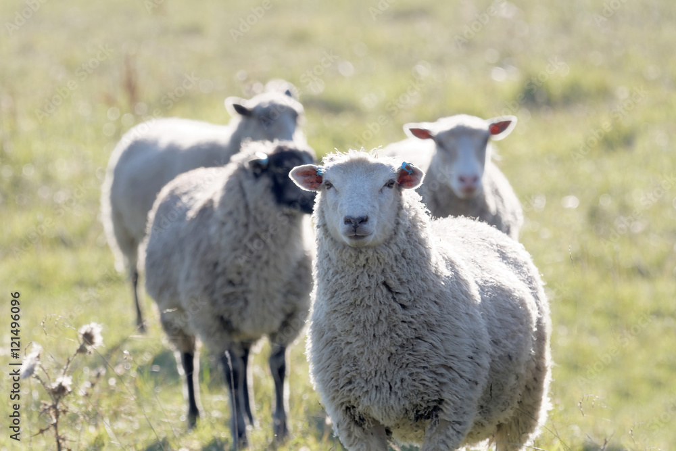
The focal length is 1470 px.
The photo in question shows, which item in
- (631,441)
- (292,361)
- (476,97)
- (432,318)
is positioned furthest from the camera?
(476,97)

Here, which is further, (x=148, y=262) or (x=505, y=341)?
(x=148, y=262)

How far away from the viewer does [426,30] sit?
113 ft

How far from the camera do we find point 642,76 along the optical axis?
2547 cm

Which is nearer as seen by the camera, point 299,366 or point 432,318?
point 432,318

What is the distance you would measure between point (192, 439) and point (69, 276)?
6.58 metres

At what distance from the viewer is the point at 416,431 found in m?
6.75

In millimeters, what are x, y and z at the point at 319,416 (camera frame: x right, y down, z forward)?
(-133, 1371, 10555)

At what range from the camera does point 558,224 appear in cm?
1767

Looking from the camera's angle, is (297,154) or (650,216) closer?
(297,154)

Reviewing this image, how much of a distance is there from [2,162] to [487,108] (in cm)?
745

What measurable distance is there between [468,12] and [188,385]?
27160 mm

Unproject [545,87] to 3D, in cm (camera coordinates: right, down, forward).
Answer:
(352, -234, 2497)

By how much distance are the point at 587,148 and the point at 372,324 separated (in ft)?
48.4

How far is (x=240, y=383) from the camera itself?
33.4 ft

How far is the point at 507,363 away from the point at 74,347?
5728mm

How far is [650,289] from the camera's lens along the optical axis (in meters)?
15.2

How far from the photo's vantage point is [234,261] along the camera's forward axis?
986 cm

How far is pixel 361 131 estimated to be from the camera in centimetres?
2142

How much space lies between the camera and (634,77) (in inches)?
1003

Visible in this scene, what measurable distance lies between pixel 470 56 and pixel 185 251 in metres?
20.6

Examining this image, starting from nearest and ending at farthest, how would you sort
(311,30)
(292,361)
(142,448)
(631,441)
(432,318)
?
(432,318)
(142,448)
(631,441)
(292,361)
(311,30)

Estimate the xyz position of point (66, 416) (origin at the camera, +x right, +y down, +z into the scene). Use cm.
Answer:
(-148, 104, 803)
